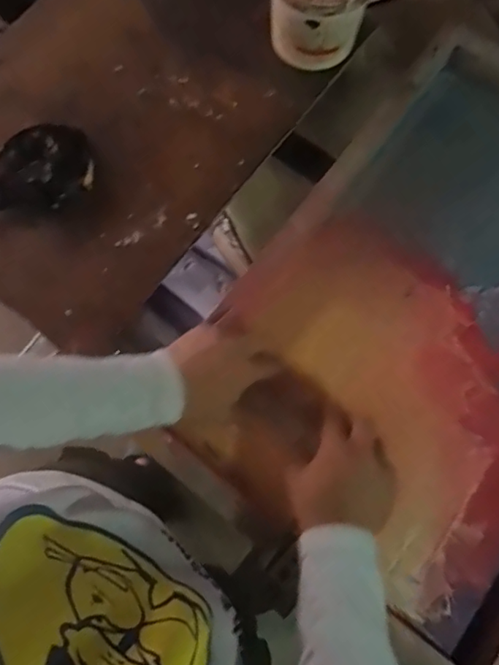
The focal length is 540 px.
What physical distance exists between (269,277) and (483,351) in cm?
26.1

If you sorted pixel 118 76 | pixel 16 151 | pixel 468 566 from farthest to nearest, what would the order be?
pixel 118 76, pixel 16 151, pixel 468 566

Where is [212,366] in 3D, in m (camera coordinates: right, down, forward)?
(-0.035, 0.031, 0.504)

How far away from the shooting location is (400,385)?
62.2cm

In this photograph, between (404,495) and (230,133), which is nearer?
(404,495)

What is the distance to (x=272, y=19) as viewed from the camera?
68.8 centimetres

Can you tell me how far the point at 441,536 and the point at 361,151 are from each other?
45.5 cm

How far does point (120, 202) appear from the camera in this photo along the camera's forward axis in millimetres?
670

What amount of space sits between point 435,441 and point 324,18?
1.661ft

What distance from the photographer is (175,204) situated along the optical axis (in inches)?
26.45

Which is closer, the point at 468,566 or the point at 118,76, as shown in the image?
the point at 468,566

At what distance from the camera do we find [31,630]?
281 mm

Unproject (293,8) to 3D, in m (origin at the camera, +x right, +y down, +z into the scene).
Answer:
(0.051, -0.380, 0.623)

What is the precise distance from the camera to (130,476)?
1.396 metres

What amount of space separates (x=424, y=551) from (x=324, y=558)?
0.179 m

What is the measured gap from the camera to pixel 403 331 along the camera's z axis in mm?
638

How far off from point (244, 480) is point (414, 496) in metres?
0.190

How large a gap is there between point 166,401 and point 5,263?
1.051 ft

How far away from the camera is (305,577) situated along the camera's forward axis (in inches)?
18.20

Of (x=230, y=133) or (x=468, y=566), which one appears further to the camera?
(x=230, y=133)

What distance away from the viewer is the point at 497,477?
0.599 meters

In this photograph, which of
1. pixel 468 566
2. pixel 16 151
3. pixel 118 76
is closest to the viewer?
pixel 468 566

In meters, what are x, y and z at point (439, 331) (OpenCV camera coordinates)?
(0.222, -0.002, 0.639)
